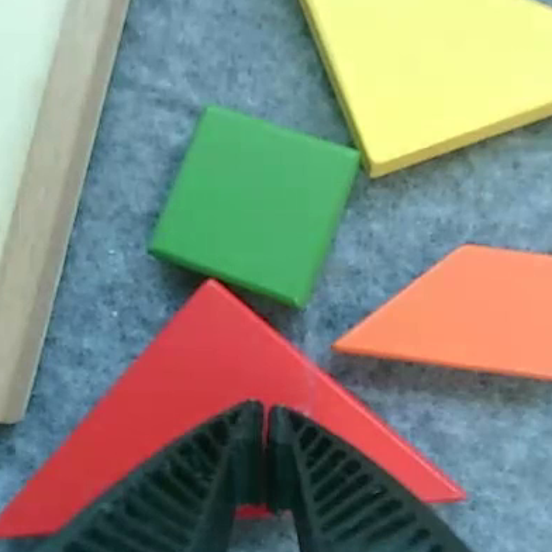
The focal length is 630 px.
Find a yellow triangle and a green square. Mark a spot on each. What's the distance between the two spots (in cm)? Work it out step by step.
Yellow triangle: pixel (444, 59), depth ≈ 13.7 cm
Green square: pixel (249, 218), depth ≈ 13.2 cm
Gap in the image plane ≈ 5.4 cm
Depth gap = 13.7 − 13.2 = 0.5 cm
Straight-line distance = √(gap in the image plane² + depth gap²) = √(5.4² + 0.5²) = 5.4 cm
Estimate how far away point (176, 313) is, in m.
0.141
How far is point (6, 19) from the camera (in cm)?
14.7
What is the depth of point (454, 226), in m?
0.141
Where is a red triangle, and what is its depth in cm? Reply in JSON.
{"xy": [216, 356], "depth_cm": 12.9}
